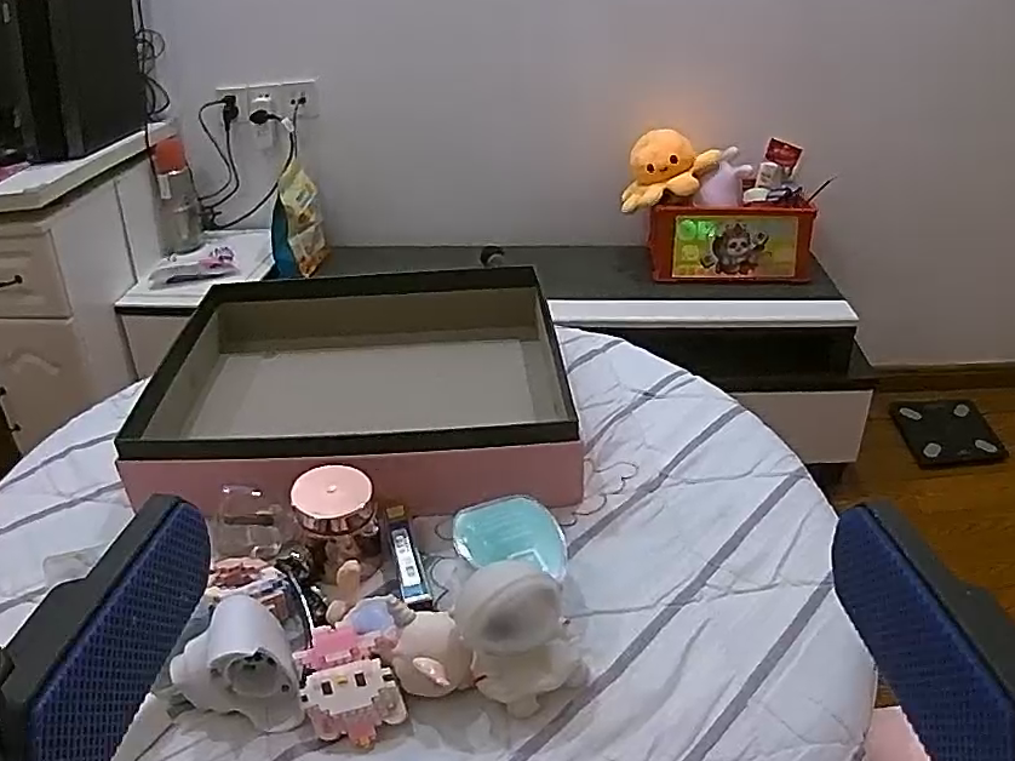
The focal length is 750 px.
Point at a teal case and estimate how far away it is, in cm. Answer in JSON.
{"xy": [510, 533], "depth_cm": 36.3}
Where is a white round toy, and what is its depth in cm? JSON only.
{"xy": [517, 625], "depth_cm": 28.9}
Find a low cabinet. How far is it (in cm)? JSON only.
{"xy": [714, 297], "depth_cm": 139.1}
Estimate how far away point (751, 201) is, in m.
1.441
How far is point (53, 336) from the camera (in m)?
1.246
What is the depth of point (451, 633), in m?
0.305
